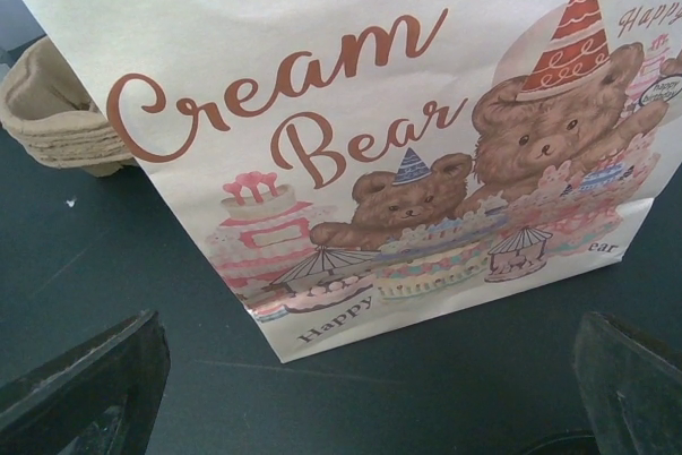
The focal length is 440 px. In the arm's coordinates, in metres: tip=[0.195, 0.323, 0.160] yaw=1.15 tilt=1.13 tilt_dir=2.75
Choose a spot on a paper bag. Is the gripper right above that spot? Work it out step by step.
Paper bag: at (403, 118)
Spot straight below the gripper: (387, 449)
Offset right in the image ≈ 0.010 m
Offset up in the image ≈ 0.060 m
Image right, in the arm's axes = (cos(yaw), sin(yaw)) = (cos(1.15), sin(1.15)) = (0.408, 0.913)
Image up, in the arm's axes = (-sin(yaw), cos(yaw)) = (-0.913, 0.408)
Move = offset right · image right + offset up · image up = 0.010 · (0.408, 0.913) + 0.060 · (-0.913, 0.408) = (-0.051, 0.034) m
Goal = tip + move = (0.195, 0.323) + (-0.051, 0.034) = (0.144, 0.357) m
Length of the move = √((-0.051)² + 0.034²) = 0.061 m
Lined up (within 0.02 m)? 0.061 ≥ 0.02, so no
